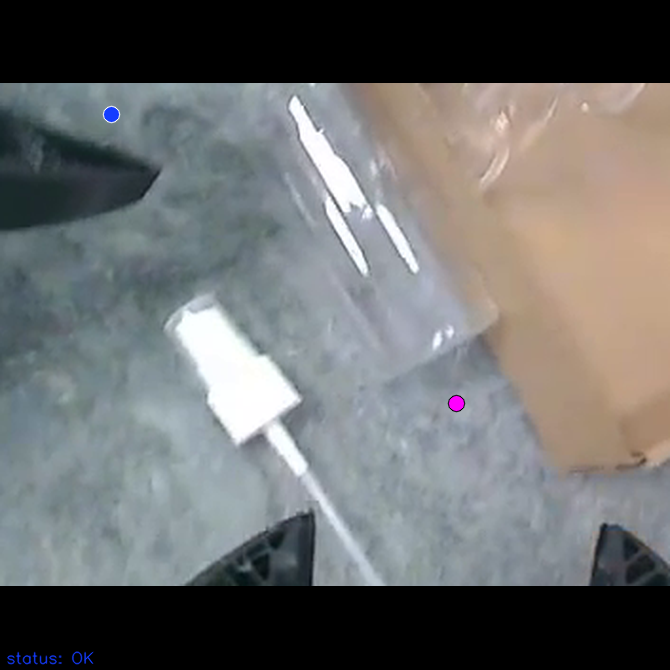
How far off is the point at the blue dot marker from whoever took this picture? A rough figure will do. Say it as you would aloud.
two hundred seventy-seven millimetres
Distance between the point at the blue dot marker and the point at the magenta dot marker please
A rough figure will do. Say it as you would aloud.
one hundred forty millimetres
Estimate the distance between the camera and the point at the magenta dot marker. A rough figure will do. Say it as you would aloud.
two hundred seventy-nine millimetres
